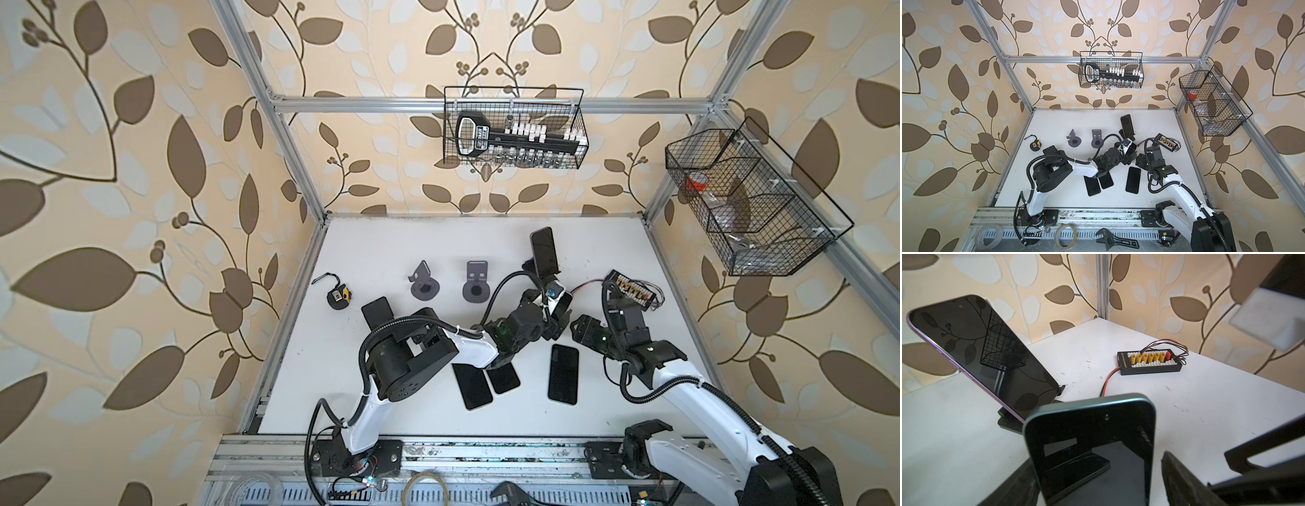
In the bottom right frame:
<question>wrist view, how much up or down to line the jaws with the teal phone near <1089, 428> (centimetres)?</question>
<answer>Nudge it 3 cm up.</answer>
